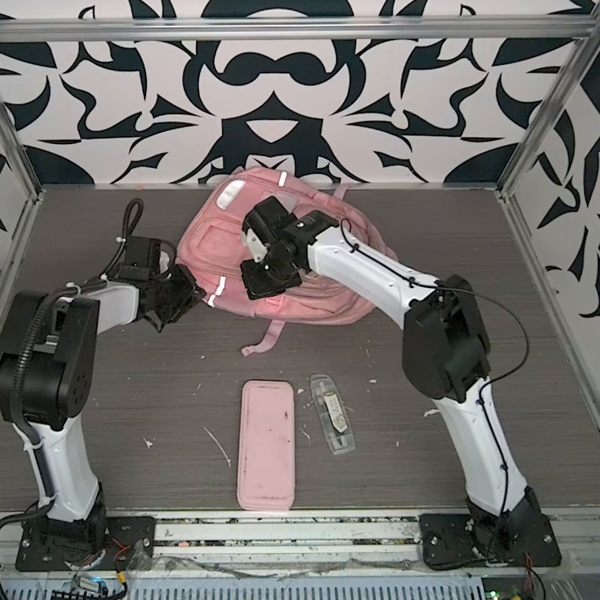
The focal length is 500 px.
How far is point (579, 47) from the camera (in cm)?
98.4
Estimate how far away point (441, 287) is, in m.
0.596
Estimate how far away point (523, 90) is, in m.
1.083
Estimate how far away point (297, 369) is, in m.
0.945
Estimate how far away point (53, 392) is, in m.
0.506
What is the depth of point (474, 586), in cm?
72.6
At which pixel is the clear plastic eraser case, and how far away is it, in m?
(328, 399), 0.884 m
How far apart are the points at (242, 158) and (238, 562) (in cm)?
83.2
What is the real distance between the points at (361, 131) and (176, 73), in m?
0.445
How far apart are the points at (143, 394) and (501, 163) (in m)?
0.998
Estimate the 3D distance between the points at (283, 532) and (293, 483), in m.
0.070
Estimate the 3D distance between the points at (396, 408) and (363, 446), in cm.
9.3
